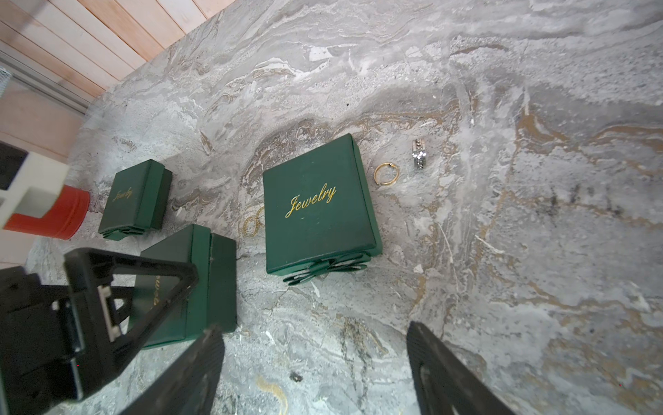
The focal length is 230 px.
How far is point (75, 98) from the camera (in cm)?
62.3
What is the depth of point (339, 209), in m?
0.167
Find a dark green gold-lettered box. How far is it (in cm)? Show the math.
Location: (321, 225)
Endpoints: (299, 156), (327, 271)
Span in the image = sqrt((327 - 299)**2 + (271 - 156)**2) = 118 px
Physical span ~ 9.2 cm
Distance from the camera = focal length * physical span / span in the image = 230 * 9.2 / 118 = 17.9 cm
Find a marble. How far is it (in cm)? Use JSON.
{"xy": [521, 258], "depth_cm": 14.2}
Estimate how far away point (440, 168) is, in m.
0.179
